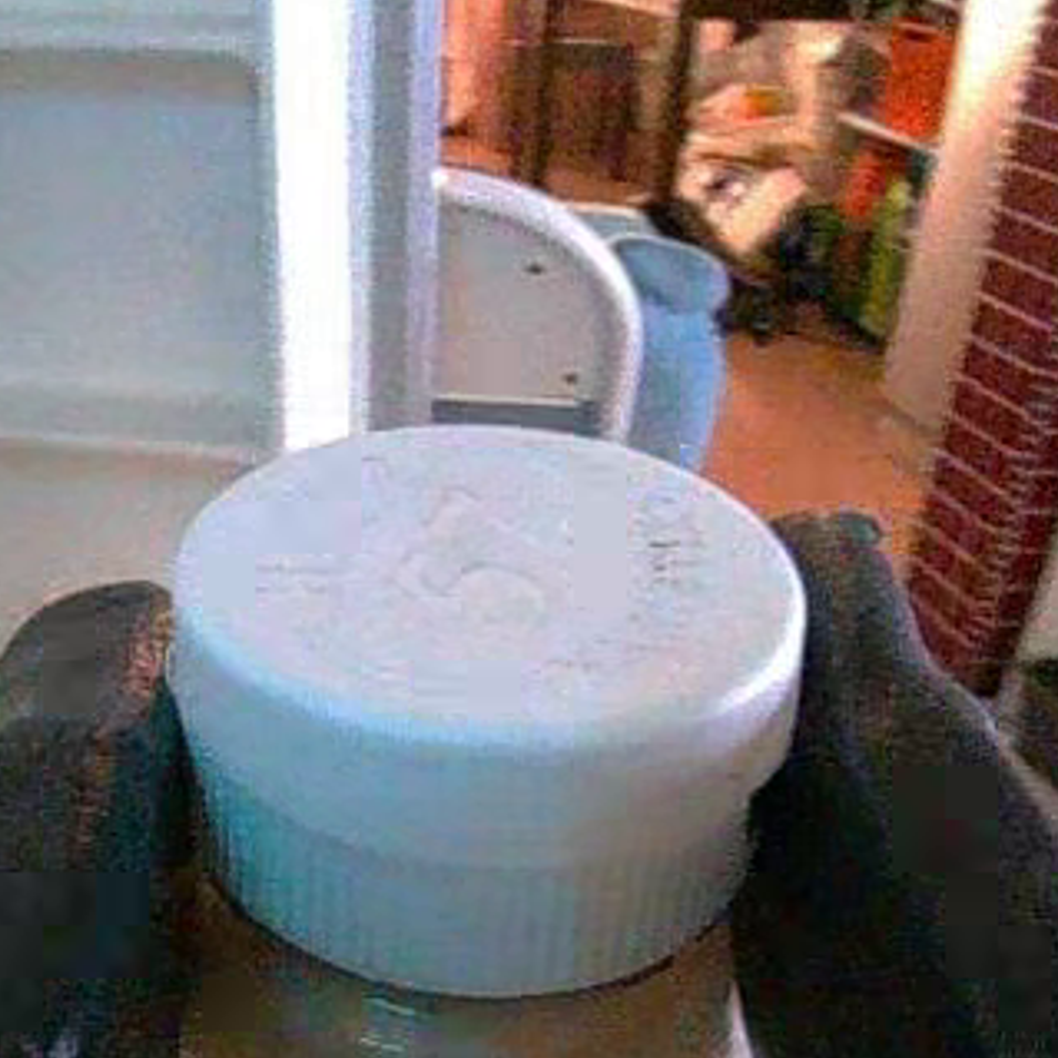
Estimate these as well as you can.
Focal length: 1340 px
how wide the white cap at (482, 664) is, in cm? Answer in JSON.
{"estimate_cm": 3}
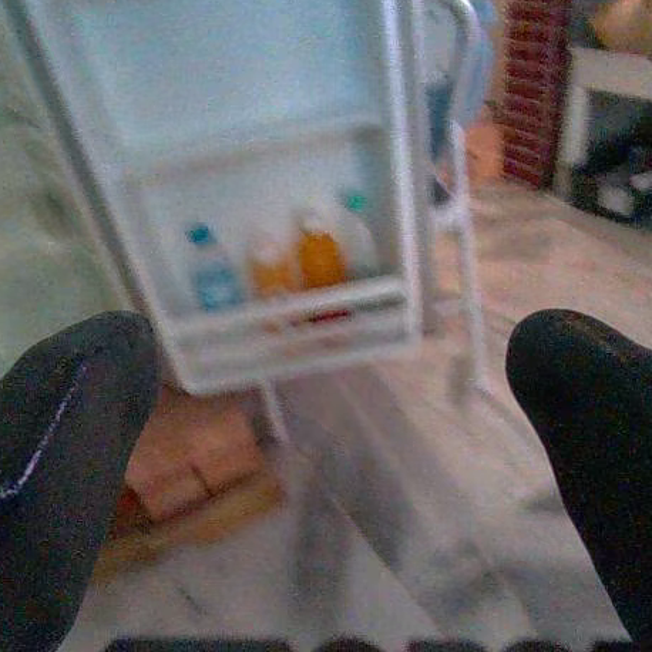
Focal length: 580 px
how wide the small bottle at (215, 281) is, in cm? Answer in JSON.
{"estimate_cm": 6}
